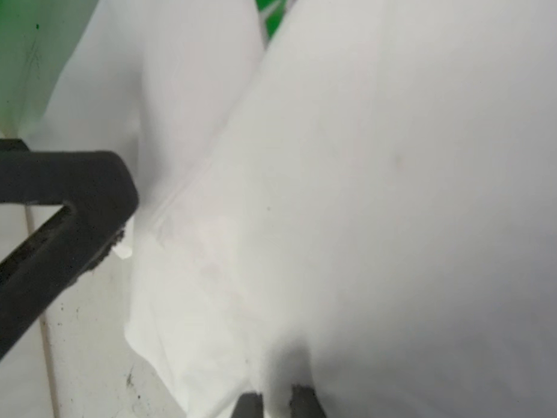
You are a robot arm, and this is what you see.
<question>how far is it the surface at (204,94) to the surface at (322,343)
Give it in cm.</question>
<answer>6</answer>
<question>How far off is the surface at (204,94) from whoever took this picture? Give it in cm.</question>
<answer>10</answer>
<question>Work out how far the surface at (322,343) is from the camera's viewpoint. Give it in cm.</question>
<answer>9</answer>
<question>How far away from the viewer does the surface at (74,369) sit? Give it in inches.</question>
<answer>8</answer>
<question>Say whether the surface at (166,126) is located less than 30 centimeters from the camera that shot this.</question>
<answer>yes</answer>
